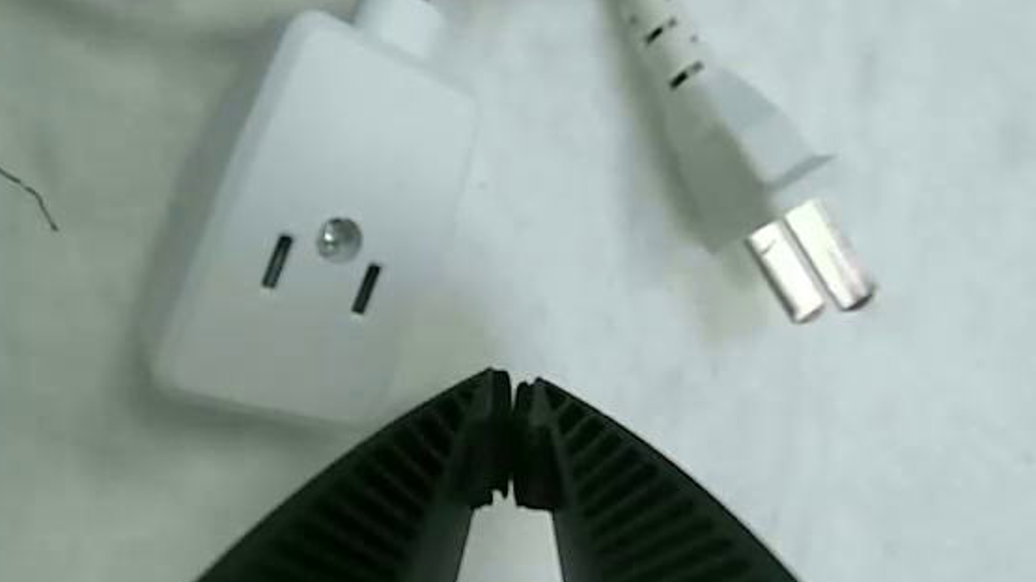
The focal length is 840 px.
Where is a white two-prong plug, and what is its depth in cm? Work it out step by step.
Location: (749, 166)
Endpoints: (681, 171), (793, 130)
Apparent span = √((793 - 681)² + (171 - 130)²) = 119 px
True span ≈ 1.7 cm
Depth = focal length × true span / apparent span = 840 × 1.7 / 119 = 12.0 cm
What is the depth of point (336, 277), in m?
0.106
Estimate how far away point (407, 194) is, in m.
0.108
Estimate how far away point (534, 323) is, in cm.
13.2
